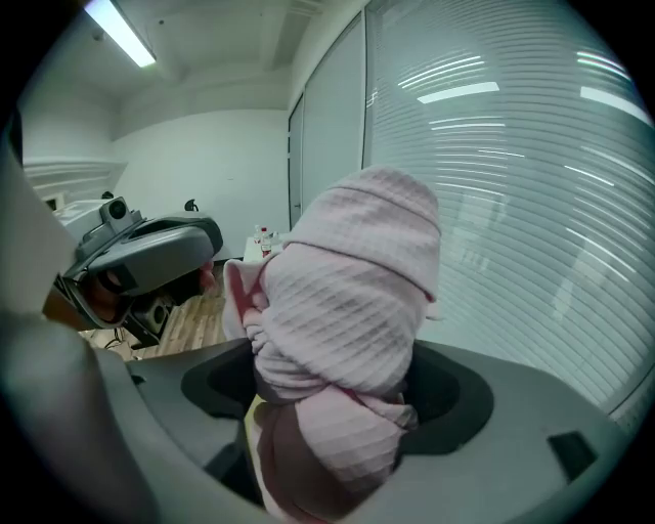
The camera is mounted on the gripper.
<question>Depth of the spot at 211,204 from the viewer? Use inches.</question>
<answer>80.9 in</answer>
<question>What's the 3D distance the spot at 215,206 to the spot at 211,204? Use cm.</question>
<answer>7.6 cm</answer>
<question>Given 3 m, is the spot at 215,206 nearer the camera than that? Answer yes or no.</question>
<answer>Yes</answer>
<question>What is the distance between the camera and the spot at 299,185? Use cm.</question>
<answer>170.1 cm</answer>
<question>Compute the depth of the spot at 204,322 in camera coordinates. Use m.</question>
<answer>1.380 m</answer>
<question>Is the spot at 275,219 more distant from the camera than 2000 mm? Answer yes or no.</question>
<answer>Yes</answer>
